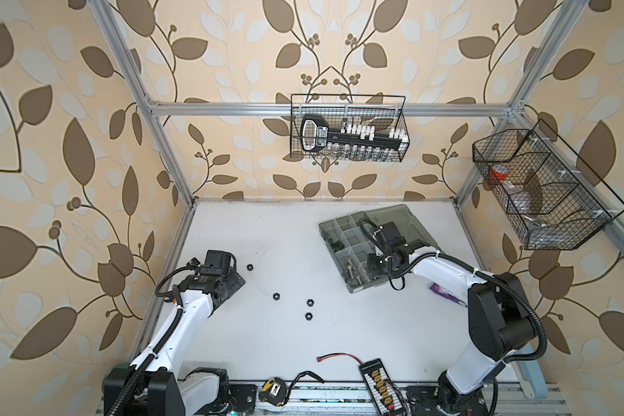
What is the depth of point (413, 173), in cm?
114.4
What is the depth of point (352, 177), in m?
1.175
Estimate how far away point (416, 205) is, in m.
1.209
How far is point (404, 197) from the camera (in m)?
1.258
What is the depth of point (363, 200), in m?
1.236
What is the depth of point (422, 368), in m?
0.809
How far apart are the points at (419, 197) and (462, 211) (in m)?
0.201
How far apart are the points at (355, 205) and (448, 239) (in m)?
0.385
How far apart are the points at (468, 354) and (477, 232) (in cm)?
74.4
